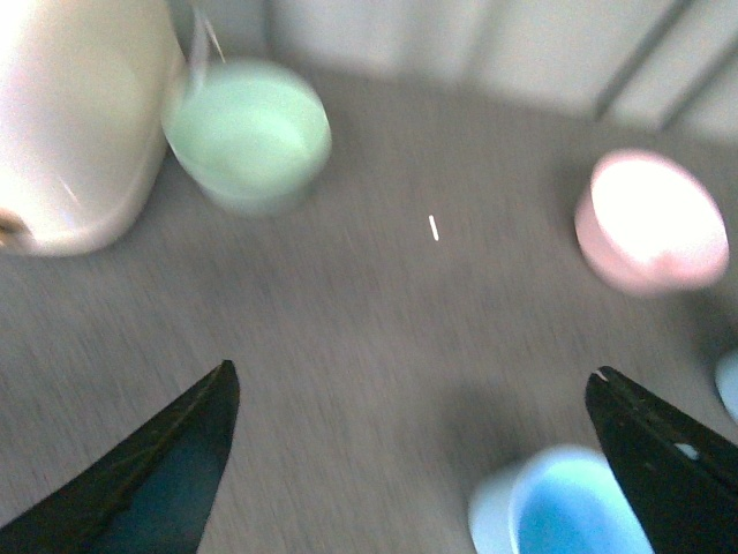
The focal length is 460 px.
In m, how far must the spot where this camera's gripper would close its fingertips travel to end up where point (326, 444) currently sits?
0.211

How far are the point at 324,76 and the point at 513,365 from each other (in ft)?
1.043

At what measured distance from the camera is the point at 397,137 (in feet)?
1.406

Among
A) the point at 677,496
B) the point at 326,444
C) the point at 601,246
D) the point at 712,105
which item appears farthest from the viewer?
the point at 712,105

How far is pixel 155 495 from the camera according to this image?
6.9cm

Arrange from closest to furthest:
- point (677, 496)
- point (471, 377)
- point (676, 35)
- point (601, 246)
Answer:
point (677, 496) → point (471, 377) → point (601, 246) → point (676, 35)

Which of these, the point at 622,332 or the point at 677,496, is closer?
the point at 677,496

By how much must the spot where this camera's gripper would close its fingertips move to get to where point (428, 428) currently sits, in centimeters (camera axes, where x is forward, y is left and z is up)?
(20.8, -3.1, -7.6)

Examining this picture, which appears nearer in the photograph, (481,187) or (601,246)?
(601,246)

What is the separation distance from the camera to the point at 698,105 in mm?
481

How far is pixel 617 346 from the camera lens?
0.367m

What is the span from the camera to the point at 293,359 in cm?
31.5

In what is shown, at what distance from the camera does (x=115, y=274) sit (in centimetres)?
31.8

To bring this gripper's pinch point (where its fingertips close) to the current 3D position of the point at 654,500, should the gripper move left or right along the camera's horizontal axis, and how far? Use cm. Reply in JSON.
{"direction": "right", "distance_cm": 4.2}

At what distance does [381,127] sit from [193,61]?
0.174 meters

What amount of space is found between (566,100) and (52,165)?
1.531 feet

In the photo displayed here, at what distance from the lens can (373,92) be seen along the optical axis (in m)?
0.449

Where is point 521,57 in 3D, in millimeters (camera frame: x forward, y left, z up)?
(441, -148, 218)

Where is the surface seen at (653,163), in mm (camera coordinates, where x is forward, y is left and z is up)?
(410, -256, 108)

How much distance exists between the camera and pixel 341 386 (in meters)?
0.313

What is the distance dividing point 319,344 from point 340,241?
87 mm

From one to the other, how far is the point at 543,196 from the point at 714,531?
1.300 ft

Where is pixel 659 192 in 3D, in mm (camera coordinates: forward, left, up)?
(414, -263, 83)

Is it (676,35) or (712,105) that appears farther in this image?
(712,105)

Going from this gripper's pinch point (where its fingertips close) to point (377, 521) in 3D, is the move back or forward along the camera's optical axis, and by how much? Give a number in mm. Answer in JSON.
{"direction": "forward", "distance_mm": 177}

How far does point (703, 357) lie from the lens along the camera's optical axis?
37.6cm

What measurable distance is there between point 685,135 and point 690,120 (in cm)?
1.8
